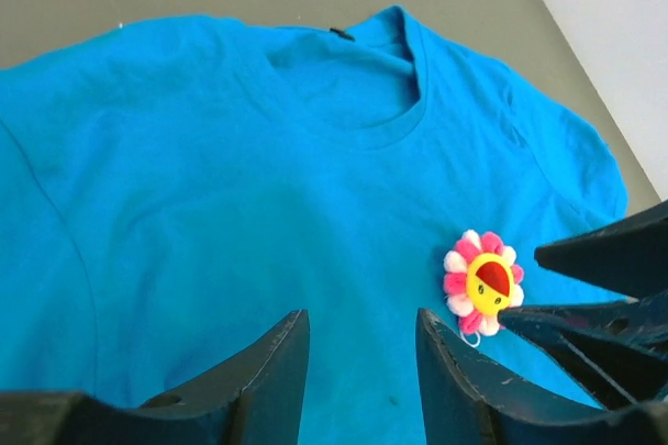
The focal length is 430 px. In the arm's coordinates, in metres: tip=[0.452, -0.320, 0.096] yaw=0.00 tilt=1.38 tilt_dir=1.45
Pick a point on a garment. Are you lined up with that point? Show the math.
Garment: pixel (211, 176)
Going straight down, the gripper lands at: (286, 361)
Error right in the picture ≈ -0.050 m
Error up in the picture ≈ 0.081 m
Picture right, in the arm's axes = (cos(yaw), sin(yaw)) = (cos(0.00), sin(0.00)) = (1.000, 0.000)
Picture up, in the arm's axes = (-sin(yaw), cos(yaw)) = (0.000, 1.000)
Move = error right * picture right + error up * picture up = -0.050 * (1.000, 0.000) + 0.081 * (0.000, 1.000) = (-0.050, 0.081) m
Target = tip + move = (0.452, -0.320) + (-0.050, 0.081) = (0.402, -0.239) m
Distance to move = sqrt((-0.050)^2 + 0.081^2) = 0.095 m
Lined up (within 0.02 m)? 0.095 >= 0.02, so no
